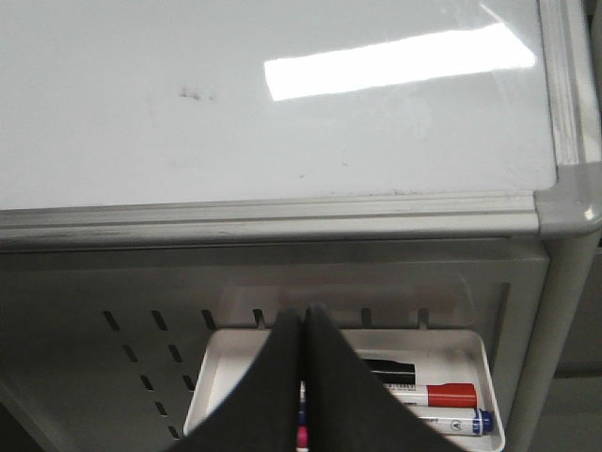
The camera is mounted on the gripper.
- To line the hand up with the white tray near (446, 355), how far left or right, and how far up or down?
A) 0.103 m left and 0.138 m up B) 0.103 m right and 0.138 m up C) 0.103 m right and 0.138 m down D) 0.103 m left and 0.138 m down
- C) 0.103 m right and 0.138 m down
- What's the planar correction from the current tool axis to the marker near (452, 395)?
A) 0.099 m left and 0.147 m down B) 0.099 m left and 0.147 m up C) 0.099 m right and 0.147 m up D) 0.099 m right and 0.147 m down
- D) 0.099 m right and 0.147 m down
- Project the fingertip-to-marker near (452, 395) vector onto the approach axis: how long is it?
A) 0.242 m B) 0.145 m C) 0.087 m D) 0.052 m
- B) 0.145 m
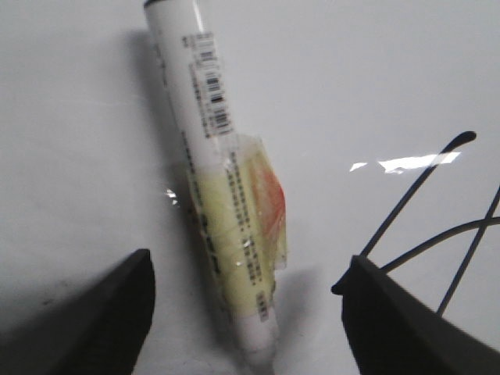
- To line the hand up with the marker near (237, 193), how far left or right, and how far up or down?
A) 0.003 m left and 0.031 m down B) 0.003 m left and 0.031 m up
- B) 0.003 m left and 0.031 m up
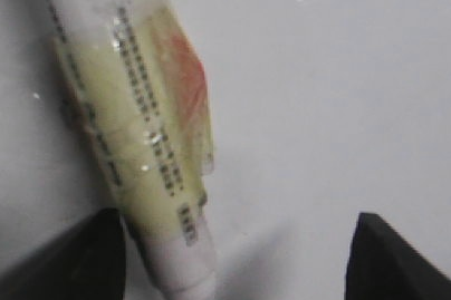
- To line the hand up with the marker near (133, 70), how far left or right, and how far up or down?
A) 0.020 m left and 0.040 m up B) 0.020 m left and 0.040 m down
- A) 0.020 m left and 0.040 m up
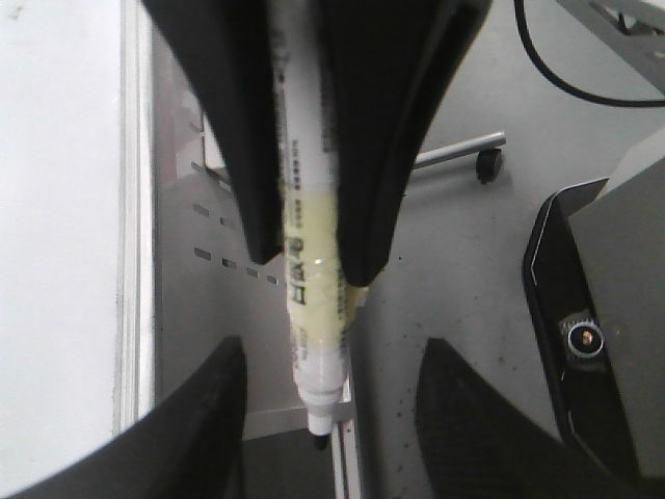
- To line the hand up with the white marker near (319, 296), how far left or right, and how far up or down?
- 0.003 m left and 0.010 m up
